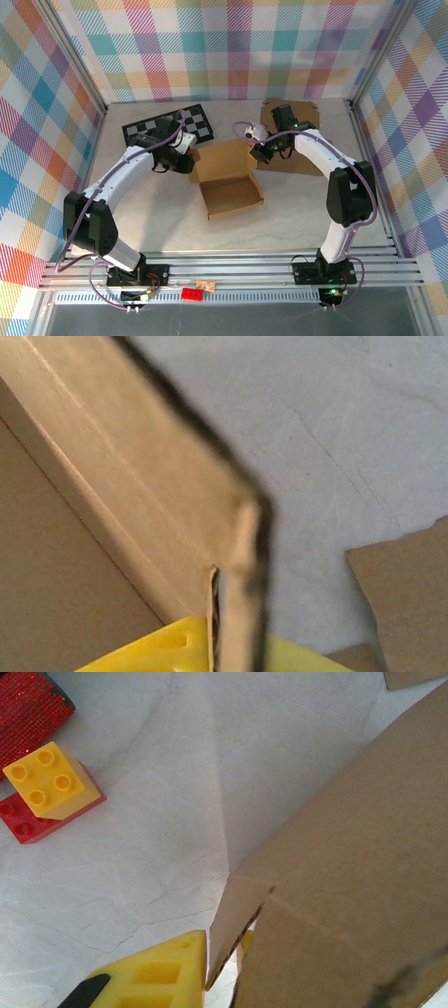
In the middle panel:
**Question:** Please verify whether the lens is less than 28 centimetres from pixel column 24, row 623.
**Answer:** yes

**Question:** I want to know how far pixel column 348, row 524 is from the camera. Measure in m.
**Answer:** approximately 0.227 metres

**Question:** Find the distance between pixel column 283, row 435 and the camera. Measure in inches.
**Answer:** approximately 9.4 inches

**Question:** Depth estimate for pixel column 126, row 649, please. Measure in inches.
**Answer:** approximately 3.1 inches

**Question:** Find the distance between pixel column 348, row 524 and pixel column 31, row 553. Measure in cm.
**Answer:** approximately 16.2 centimetres

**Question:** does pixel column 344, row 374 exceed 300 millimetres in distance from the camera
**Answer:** no

